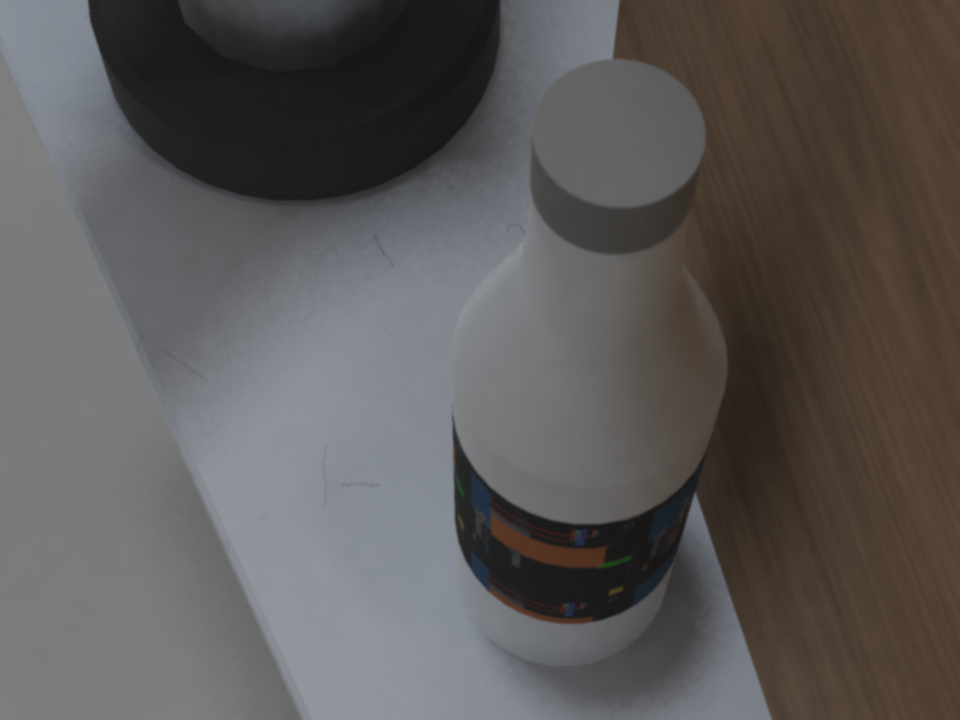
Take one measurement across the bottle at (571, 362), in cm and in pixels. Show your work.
Actual size ≈ 5.9 cm
Endpoints: (451, 364), (726, 360)
Size in the image = √((726 - 451)² + (364 - 360)²) = 275 px
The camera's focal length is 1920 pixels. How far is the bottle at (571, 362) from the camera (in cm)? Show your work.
Depth = focal length × actual size / size in the image = 1920 × 5.9 / 275 = 41.2 cm
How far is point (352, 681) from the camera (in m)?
0.527
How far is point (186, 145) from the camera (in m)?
0.571
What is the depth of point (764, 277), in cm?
42.3
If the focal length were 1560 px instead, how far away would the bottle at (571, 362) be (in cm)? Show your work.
Depth = focal length × actual size / size in the image = 1560 × 5.9 / 275 = 33.5 cm
